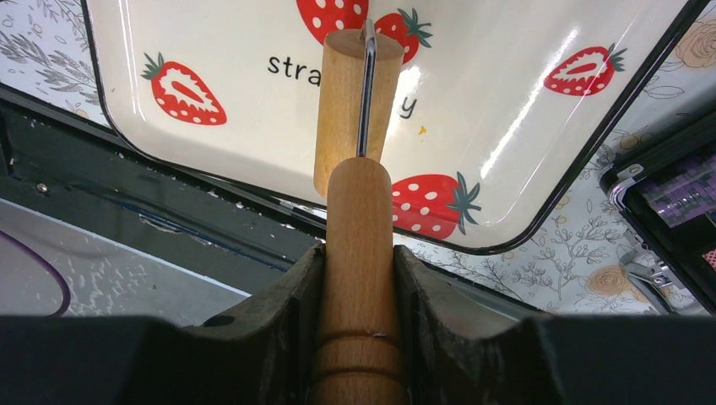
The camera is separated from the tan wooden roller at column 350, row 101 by 7.1 inches.
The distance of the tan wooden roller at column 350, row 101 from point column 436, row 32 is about 3.7 inches.
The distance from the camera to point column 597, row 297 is 13.7 inches.
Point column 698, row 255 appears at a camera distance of 10.3 inches.
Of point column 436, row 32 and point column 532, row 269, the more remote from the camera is point column 532, row 269.
